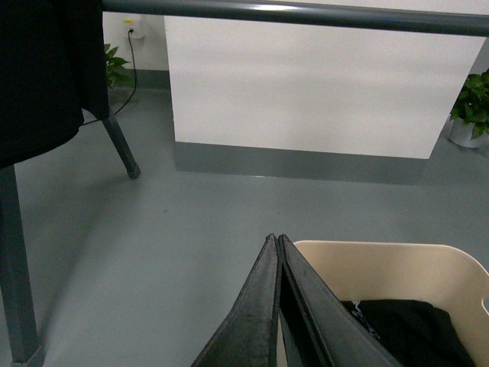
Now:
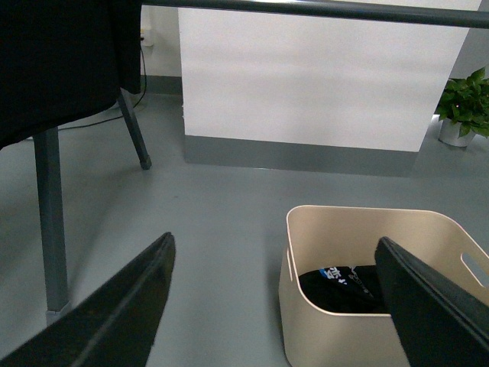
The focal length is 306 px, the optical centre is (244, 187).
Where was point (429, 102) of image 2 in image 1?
[442, 106]
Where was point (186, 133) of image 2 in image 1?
[177, 139]
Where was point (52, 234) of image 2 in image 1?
[12, 279]
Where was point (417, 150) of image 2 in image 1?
[428, 157]
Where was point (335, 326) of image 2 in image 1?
out of view
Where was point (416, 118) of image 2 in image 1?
[428, 123]
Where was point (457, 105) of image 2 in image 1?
[470, 103]
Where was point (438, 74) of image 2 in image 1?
[453, 76]
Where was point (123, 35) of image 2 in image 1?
[82, 50]
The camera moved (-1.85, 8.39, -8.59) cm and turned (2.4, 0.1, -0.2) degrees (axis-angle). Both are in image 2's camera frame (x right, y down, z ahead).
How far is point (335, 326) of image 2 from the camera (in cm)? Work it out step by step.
Same point in image 1: out of view, so can't triangulate
Estimated depth ≈ 47.1 cm
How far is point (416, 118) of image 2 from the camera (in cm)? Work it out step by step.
Same point in image 1: (428, 123)
Lens distortion: small
Without the rotation = (428, 123) rotated by (-2.4, -0.1, 0.2) degrees = (426, 137)
Disparity in y = 137 − 118 = 19 px
Pixels from centre = 137 − 187 = -50 px
Depth = (focal length × move down − pixels from centre × move ahead) ÷ disparity = (306 × 8.39 − (-50) × (-8.59)) ÷ 19 = (2567.34 − 429.5) ÷ 19 = 2137.84 ÷ 19 = 112.5 cm
